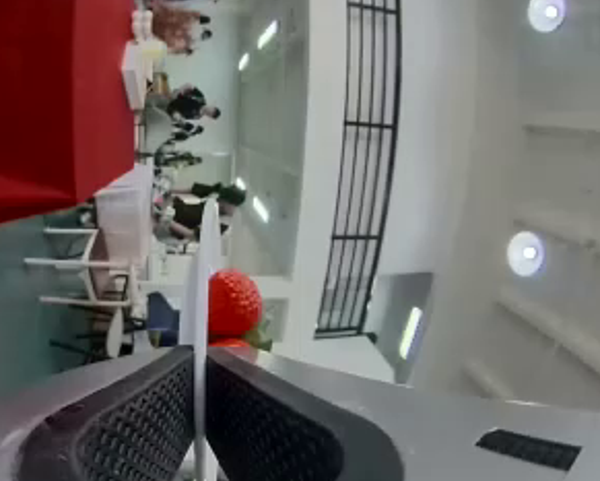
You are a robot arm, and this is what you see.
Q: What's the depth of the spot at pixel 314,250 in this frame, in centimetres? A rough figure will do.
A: Its depth is about 394 cm.
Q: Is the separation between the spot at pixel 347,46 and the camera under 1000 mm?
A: Nope
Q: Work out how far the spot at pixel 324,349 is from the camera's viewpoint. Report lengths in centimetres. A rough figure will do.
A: Roughly 438 cm from the viewpoint.
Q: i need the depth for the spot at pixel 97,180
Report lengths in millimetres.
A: That's 635 mm.
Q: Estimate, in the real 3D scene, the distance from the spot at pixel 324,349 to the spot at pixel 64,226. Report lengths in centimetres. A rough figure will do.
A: ~364 cm
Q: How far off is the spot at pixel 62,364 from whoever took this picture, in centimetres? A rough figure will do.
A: Roughly 173 cm.
